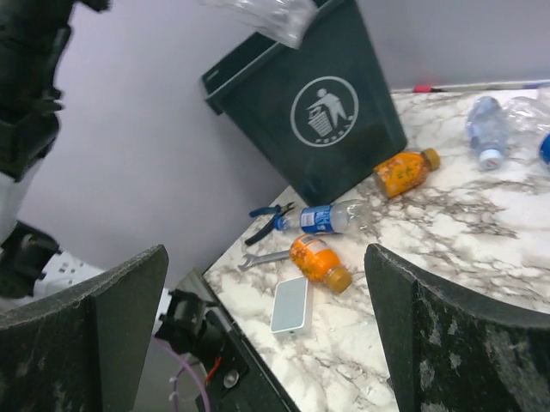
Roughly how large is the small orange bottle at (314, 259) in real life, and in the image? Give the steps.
True size ≈ 12.3 cm
Edge pixels: (295, 240), (345, 289)
Size in the image = sqrt((345 - 295)^2 + (289 - 240)^2) = 70 px
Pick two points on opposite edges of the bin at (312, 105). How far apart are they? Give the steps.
True size ≈ 26.5 cm
Edge pixels: (256, 145), (375, 56)
Size in the image = sqrt((375 - 256)^2 + (145 - 56)^2) = 149 px
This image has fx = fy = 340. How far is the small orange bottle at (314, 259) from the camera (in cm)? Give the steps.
Depth = focal length * true size / size in the image = 340 * 12.3 / 70 = 59.7 cm
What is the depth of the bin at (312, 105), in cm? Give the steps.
Depth = focal length * true size / size in the image = 340 * 26.5 / 149 = 60.5 cm
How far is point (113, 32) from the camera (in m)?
0.67
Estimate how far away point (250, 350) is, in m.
0.60
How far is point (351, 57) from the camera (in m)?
0.58
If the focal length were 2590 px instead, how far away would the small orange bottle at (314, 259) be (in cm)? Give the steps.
Depth = focal length * true size / size in the image = 2590 * 12.3 / 70 = 455.1 cm
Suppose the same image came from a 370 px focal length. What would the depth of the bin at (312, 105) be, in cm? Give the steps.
Depth = focal length * true size / size in the image = 370 * 26.5 / 149 = 65.8 cm
